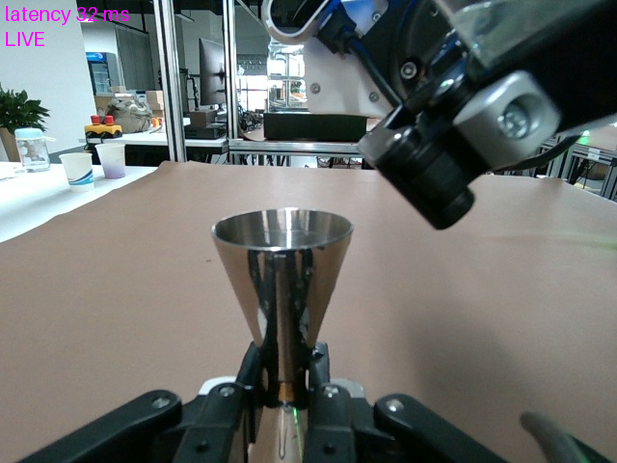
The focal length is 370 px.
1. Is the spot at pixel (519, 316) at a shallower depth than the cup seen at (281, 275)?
No.
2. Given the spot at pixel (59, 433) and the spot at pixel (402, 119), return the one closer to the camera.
The spot at pixel (402, 119).
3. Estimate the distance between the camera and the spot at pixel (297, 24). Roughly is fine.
Approx. 0.23 m.
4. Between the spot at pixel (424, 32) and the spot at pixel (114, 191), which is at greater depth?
The spot at pixel (114, 191).
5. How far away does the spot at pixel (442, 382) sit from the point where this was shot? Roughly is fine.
Approx. 0.32 m.
